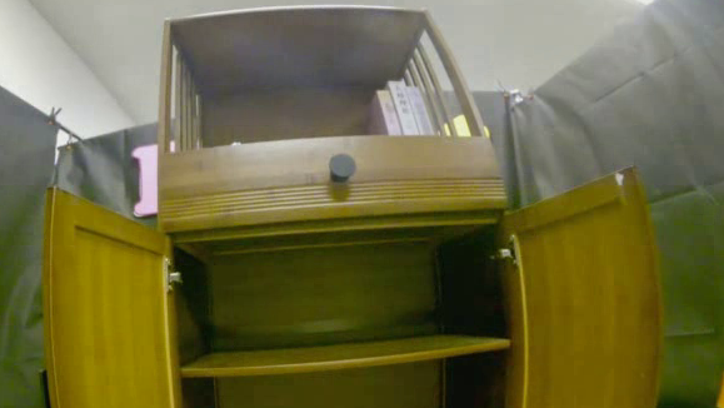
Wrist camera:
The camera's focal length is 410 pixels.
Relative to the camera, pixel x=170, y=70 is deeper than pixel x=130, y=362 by 38.7 cm.
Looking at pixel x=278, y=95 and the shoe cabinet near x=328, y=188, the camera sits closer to the shoe cabinet near x=328, y=188.
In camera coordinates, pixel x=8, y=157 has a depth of 111.1 cm.
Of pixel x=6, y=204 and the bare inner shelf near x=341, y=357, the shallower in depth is the bare inner shelf near x=341, y=357.
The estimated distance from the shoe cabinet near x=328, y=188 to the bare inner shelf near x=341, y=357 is 31.6 cm.
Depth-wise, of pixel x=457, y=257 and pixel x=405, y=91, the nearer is pixel x=457, y=257.
